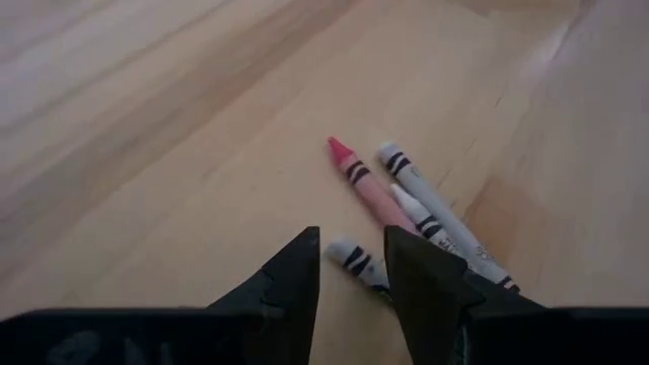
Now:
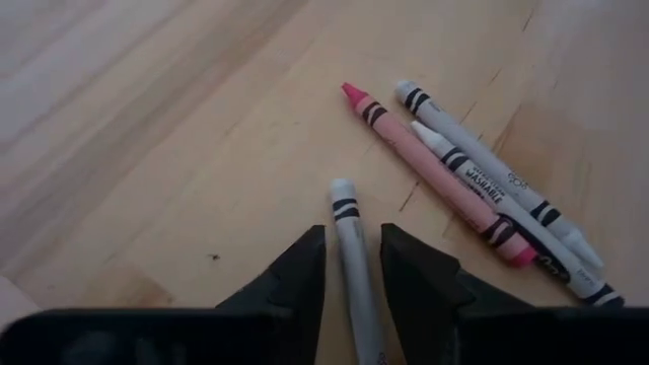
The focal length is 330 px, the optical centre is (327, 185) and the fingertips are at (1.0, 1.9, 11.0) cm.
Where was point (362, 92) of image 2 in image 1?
[348, 150]
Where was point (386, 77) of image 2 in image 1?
[371, 136]
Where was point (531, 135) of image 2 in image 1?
[498, 209]
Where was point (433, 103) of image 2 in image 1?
[413, 169]
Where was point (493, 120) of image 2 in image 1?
[465, 189]
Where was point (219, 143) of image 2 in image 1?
[201, 182]
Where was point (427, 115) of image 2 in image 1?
[406, 179]
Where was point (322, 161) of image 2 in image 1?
[303, 215]
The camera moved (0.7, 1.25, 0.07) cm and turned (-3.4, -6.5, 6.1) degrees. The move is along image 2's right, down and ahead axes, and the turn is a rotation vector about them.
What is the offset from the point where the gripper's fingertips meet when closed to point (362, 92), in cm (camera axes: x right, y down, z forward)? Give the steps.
Match in image 1: (348, 150)
Lens distortion: small
Without the rotation = (348, 150) rotated by (3.4, 6.5, -6.1) degrees = (381, 125)
Disparity in y = 125 - 92 = 33 px
Pixels from centre = 125 - 185 = -60 px
Depth = (focal length * move down - pixels from centre * move ahead) / disparity = (330 * 1.25 - (-60) * 0.07) / 33 = (412.5 - (-4.2)) / 33 = 416.7 / 33 = 12.6 cm
Right of the camera = (x - centre x) * depth / focal length = (362 - 327) * 12.6 / 330 = 1.3 cm
Down from the camera = (y - centre y) * depth / focal length = (92 - 185) * 12.6 / 330 = -3.6 cm
From the fingertips = (right, down, depth) - fingertips = (1.3, -3.6, 12.6) - (1.0, 1.9, 11.0) = (0.3, -5.5, 1.6) cm
Would closing now pinch that exact spot? no
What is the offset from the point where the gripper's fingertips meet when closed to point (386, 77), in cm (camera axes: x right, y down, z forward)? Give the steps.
Match in image 1: (371, 136)
Lens distortion: small
Without the rotation = (371, 136) rotated by (3.4, 6.5, -6.1) degrees = (404, 108)
Disparity in y = 108 - 77 = 31 px
Pixels from centre = 108 - 185 = -77 px
Depth = (focal length * move down - pixels from centre * move ahead) / disparity = (330 * 1.25 - (-77) * 0.07) / 31 = (412.5 - (-5.39)) / 31 = 417.89 / 31 = 13.5 cm
Right of the camera = (x - centre x) * depth / focal length = (386 - 327) * 13.5 / 330 = 2.4 cm
Down from the camera = (y - centre y) * depth / focal length = (77 - 185) * 13.5 / 330 = -4.4 cm
From the fingertips = (right, down, depth) - fingertips = (2.4, -4.4, 13.5) - (1.0, 1.9, 11.0) = (1.4, -6.3, 2.5) cm
Would closing now pinch that exact spot? no
